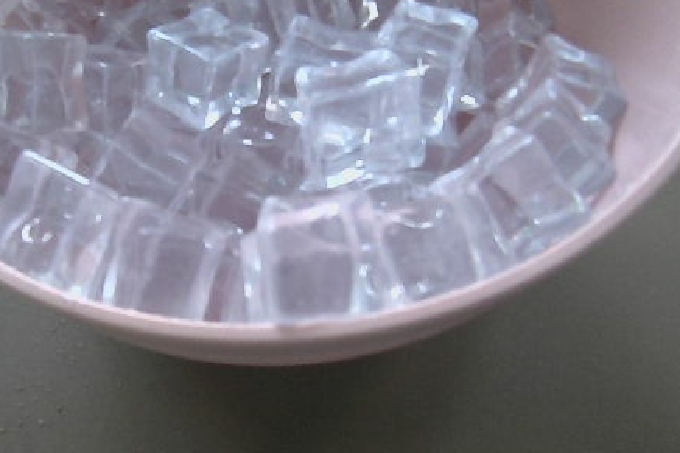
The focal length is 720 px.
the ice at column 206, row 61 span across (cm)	3
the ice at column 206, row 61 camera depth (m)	0.19
